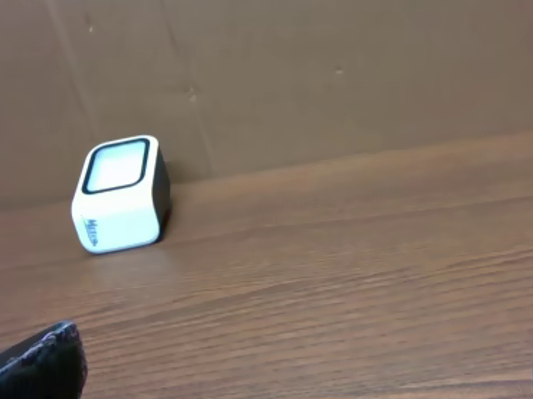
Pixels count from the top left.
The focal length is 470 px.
Input: How far apart are the fingertips and the white barcode scanner?
[A] 44.6 cm
[B] 15.2 cm
[C] 26.0 cm
[D] 8.9 cm
Output: A
